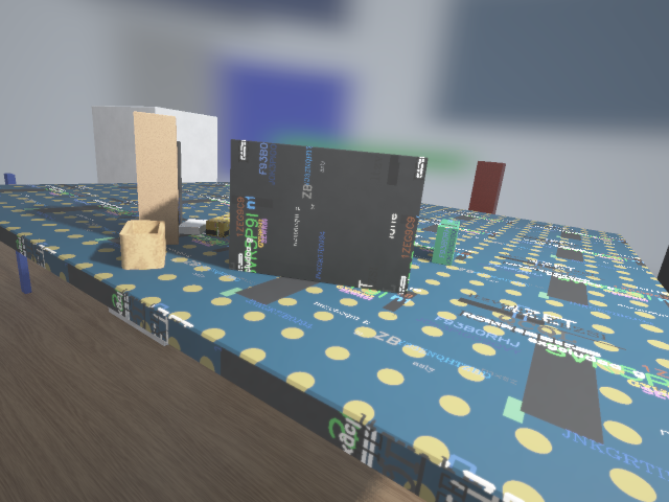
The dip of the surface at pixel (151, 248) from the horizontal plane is 90 degrees.
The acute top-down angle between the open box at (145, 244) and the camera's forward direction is 24 degrees.
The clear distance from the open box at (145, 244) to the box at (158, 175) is 0.02 meters.
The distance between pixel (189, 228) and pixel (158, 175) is 0.11 meters.
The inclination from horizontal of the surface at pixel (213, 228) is 90 degrees.
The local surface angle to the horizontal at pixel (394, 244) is 90 degrees.
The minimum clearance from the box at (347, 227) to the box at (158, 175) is 0.11 meters.
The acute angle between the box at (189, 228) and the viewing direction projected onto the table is 6 degrees.
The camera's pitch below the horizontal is 15 degrees.
